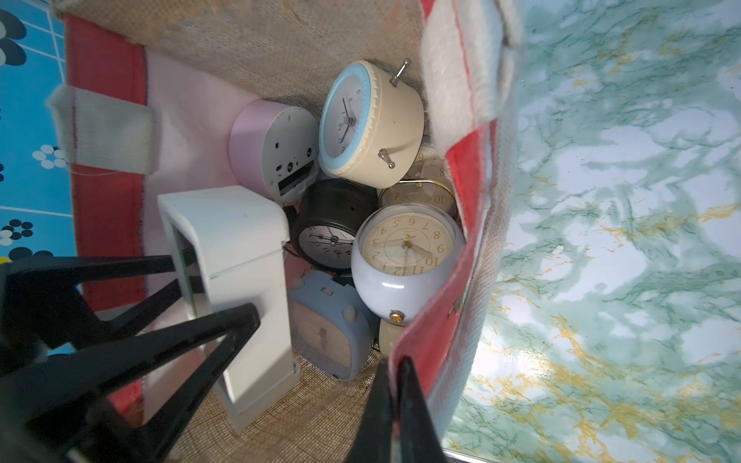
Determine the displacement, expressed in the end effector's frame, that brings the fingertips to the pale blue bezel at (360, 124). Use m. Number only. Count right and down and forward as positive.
(-0.015, -0.068, 0.129)

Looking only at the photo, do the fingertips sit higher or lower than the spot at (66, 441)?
higher

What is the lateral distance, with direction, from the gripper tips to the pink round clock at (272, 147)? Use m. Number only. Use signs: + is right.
-0.091

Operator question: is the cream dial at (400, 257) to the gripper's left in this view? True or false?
false

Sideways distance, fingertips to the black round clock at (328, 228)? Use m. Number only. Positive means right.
-0.046

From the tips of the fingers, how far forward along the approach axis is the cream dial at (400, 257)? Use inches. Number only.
3.7

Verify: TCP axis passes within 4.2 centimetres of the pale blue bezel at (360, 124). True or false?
false

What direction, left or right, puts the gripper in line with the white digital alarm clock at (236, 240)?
left

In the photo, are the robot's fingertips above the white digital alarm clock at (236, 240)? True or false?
false

